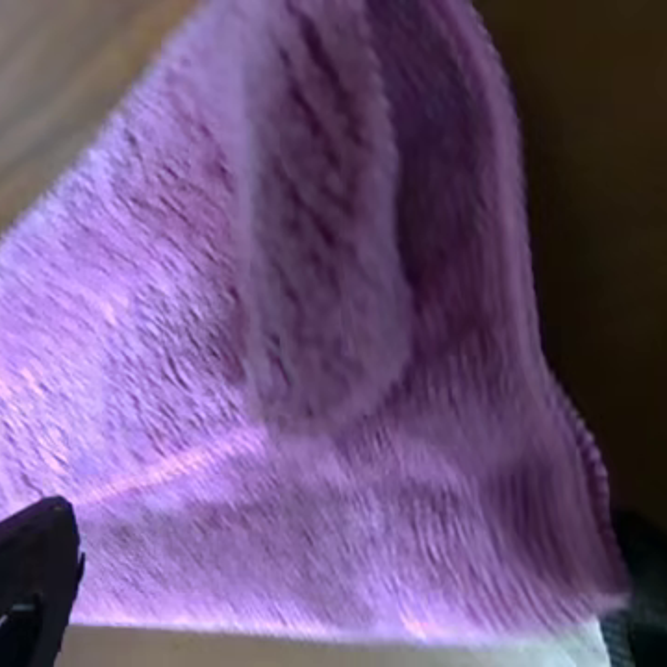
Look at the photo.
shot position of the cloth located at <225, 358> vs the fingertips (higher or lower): higher
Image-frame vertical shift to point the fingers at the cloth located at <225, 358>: up
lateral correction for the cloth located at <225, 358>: left by 2.3cm
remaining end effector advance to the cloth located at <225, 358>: 4.1cm
